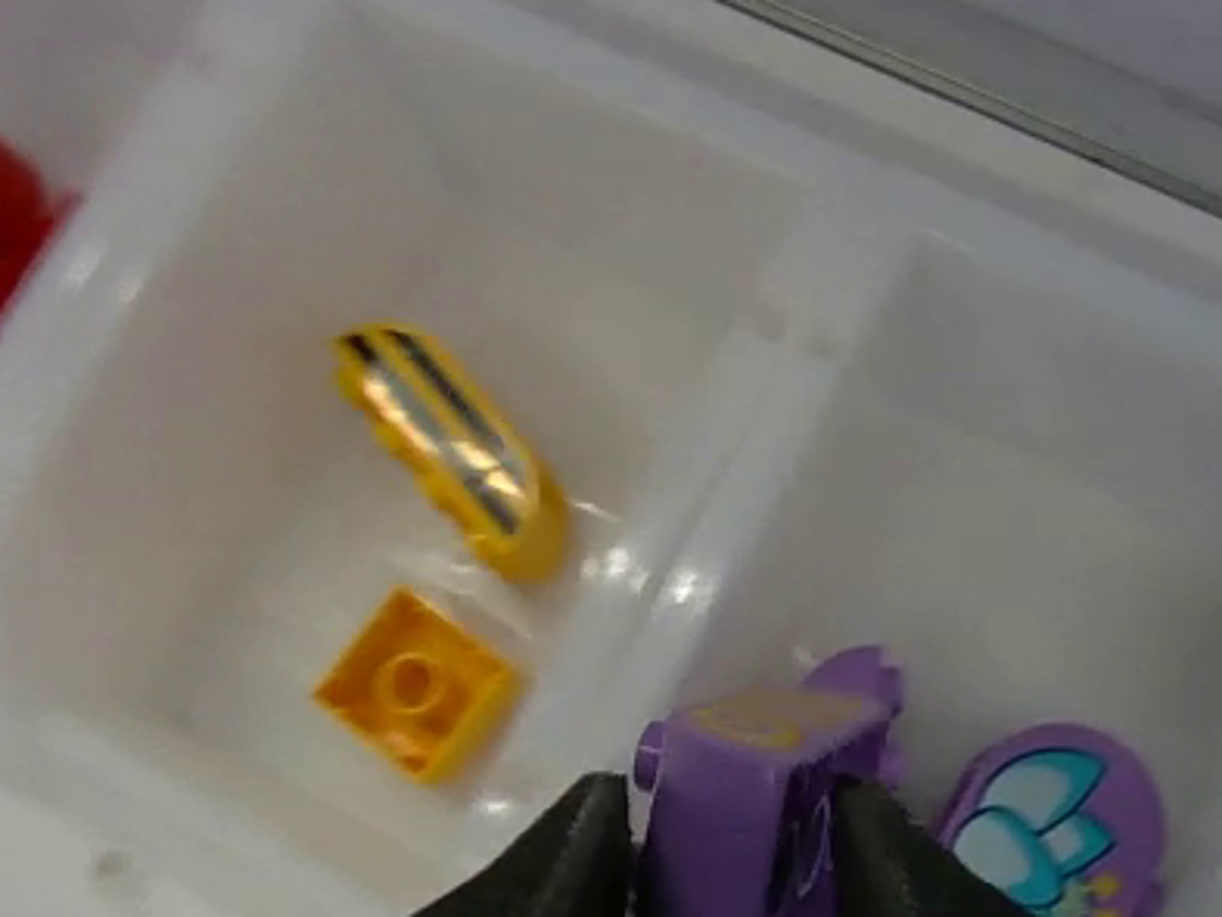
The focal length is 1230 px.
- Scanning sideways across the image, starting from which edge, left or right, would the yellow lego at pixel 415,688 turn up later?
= right
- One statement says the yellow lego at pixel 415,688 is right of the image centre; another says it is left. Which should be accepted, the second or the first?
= the second
